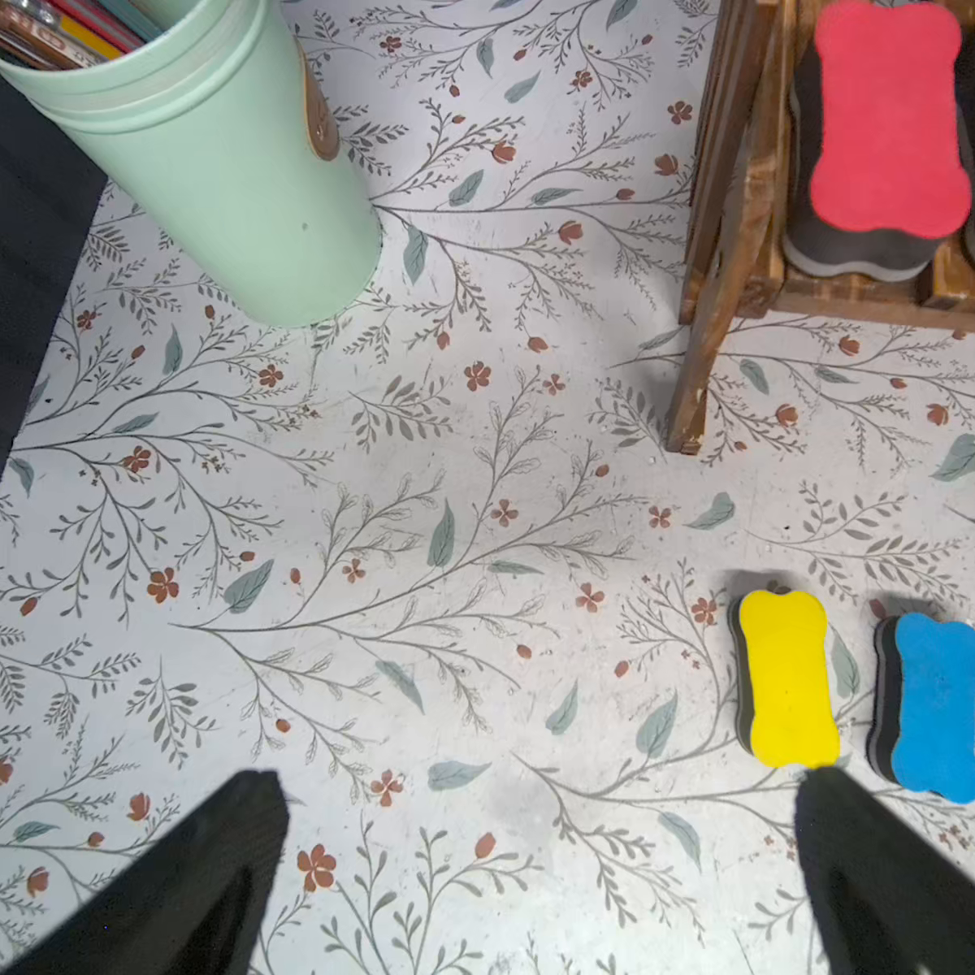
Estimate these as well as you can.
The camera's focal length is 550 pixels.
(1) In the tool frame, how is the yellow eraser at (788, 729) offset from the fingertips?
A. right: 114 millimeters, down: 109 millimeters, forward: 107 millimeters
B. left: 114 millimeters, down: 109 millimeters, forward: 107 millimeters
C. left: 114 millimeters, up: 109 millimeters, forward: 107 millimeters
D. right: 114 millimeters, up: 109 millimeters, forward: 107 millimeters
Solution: A
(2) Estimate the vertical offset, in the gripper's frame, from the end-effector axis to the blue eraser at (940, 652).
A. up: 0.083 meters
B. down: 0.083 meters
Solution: B
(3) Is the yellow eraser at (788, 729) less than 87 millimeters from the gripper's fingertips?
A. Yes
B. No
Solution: B
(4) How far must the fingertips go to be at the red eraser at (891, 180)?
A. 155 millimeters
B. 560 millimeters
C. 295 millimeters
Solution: A
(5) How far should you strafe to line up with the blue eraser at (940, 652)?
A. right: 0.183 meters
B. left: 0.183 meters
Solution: A
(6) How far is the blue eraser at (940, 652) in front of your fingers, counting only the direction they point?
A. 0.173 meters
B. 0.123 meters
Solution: B
